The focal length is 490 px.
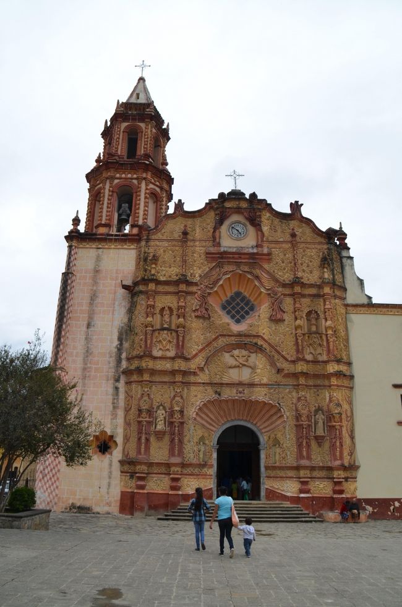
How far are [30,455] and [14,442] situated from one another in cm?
214

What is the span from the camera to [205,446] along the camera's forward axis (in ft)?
65.8

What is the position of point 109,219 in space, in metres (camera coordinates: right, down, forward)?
(-4.58, -4.21, 24.72)

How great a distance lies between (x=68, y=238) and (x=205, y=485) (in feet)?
41.7

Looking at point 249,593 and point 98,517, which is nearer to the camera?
point 249,593

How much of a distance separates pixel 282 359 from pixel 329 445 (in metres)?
3.94

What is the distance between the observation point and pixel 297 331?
21453 millimetres

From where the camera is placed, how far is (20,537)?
461 inches

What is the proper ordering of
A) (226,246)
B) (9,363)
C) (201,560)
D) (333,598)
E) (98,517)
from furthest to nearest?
(226,246), (98,517), (9,363), (201,560), (333,598)

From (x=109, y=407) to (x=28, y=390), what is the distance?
6.44 metres

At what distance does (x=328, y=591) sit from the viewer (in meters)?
7.24

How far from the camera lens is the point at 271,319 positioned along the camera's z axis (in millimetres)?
21766

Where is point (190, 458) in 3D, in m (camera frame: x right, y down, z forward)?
(-0.43, 6.22, 19.67)

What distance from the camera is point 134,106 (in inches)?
1097

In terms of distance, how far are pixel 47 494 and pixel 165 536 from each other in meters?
7.72

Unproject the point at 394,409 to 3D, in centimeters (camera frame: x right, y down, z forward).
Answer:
(821, 451, 2091)

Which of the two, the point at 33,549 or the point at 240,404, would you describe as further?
the point at 240,404

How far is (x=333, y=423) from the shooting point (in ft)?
65.5

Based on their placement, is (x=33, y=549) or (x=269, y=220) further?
(x=269, y=220)

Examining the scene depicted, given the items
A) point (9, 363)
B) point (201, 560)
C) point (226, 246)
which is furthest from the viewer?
point (226, 246)

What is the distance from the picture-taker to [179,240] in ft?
75.5

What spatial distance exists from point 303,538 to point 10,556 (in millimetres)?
8135

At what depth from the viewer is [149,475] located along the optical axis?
19.4 m
